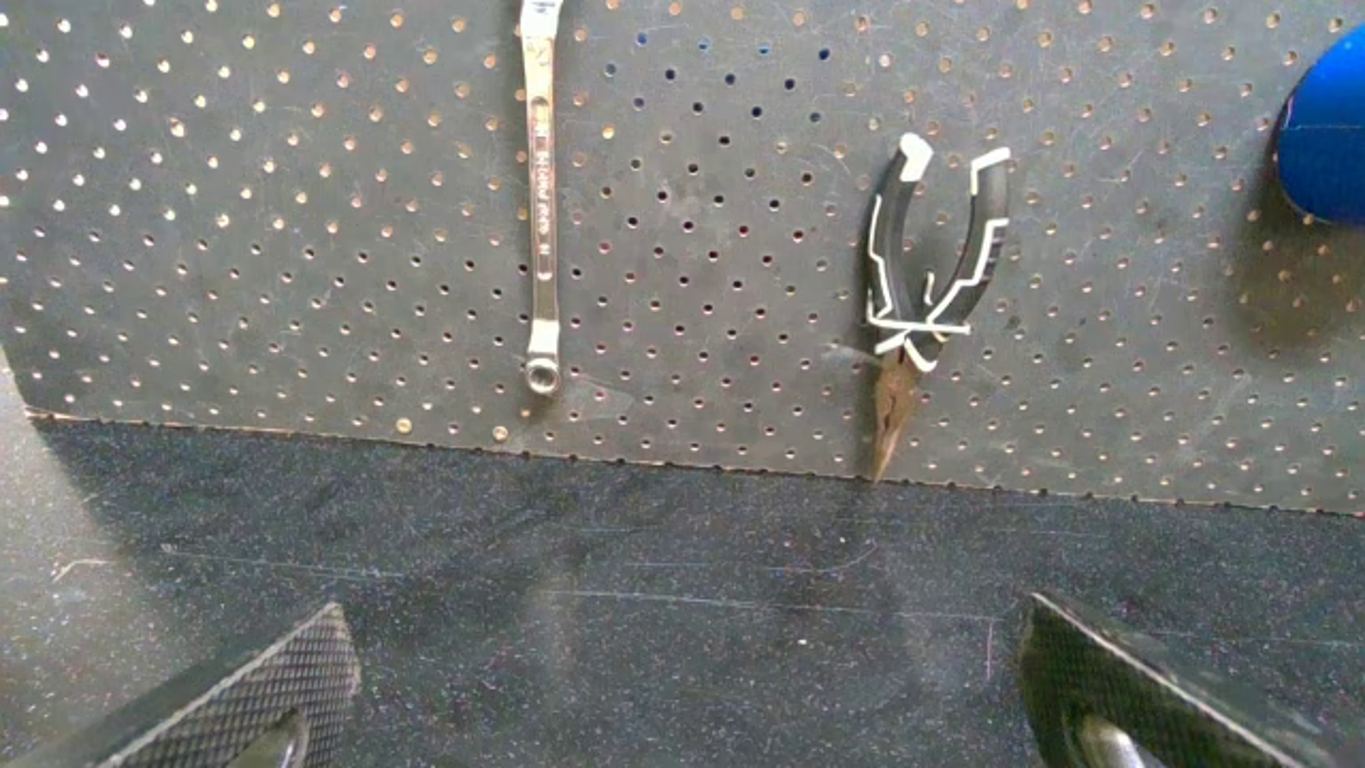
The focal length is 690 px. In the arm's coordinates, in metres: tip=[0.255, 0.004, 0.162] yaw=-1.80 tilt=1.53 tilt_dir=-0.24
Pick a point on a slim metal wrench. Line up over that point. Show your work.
Slim metal wrench: at (544, 195)
Where the gripper would land: below the image
Error right in the image ≈ -0.071 m
Error up in the image ≈ 0.241 m
Image right, in the arm's axes = (cos(yaw), sin(yaw)) = (cos(-1.80), sin(-1.80)) = (-0.227, -0.974)
Image up, in the arm's axes = (-sin(yaw), cos(yaw)) = (0.974, -0.227)
Move = error right · image right + error up · image up = -0.071 · (-0.227, -0.974) + 0.241 · (0.974, -0.227) = (0.251, 0.014) m
New position = tip + move = (0.255, 0.004) + (0.251, 0.014) = (0.506, 0.018) m
Distance to move = √(0.251² + 0.014²) = 0.251 m
Lined up before moving (within 0.02 m)? 0.251 ≥ 0.02, so no
